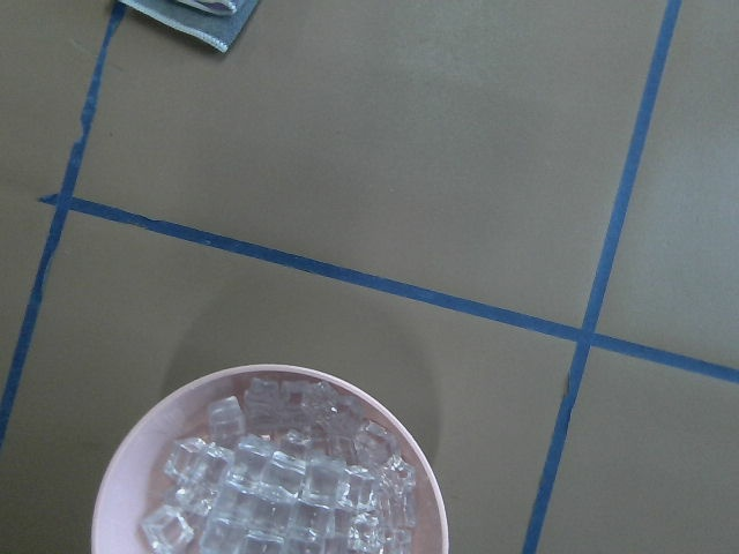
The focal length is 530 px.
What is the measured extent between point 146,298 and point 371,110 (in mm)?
221

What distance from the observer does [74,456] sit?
0.399 meters

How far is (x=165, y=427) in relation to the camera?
1.100ft

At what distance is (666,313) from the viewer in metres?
0.397

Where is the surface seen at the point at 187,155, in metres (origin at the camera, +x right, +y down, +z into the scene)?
(-0.138, -0.091, 0.403)

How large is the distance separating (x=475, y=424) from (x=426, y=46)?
286 millimetres

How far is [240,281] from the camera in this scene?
1.315ft

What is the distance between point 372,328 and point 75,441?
238mm

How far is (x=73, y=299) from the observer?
1.320 ft

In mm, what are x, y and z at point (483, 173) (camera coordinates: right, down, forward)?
(84, -76, 400)

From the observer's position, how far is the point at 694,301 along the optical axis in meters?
0.397

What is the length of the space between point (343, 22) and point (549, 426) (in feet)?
1.116

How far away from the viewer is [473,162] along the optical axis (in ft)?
1.314

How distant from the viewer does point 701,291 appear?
0.397 meters

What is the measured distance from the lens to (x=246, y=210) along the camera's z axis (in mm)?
402

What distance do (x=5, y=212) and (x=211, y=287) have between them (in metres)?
0.168

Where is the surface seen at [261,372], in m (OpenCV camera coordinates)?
(-0.065, 0.057, 0.316)

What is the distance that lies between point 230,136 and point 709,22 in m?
0.372
